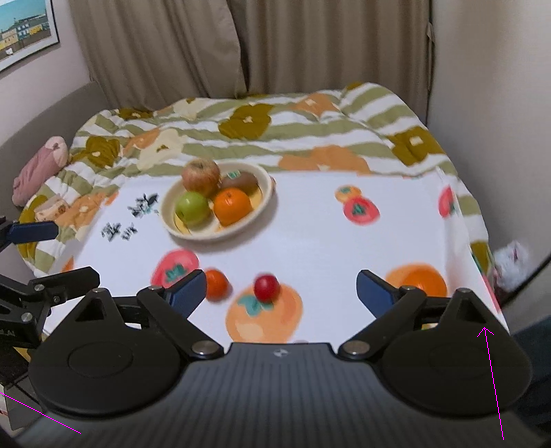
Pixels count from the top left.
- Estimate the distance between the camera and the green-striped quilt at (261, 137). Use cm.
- 96.7 centimeters
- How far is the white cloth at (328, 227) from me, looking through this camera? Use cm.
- 38.5 centimeters
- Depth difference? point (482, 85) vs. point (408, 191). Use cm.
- 24.2 centimeters
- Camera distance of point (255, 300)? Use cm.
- 31.2 centimeters
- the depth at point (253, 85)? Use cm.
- 128.1 centimeters
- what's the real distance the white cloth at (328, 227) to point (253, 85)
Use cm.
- 116.9 centimeters
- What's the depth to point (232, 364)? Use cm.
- 5.0 centimeters
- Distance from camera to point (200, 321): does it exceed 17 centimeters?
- yes
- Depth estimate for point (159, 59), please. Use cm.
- 122.4 centimeters
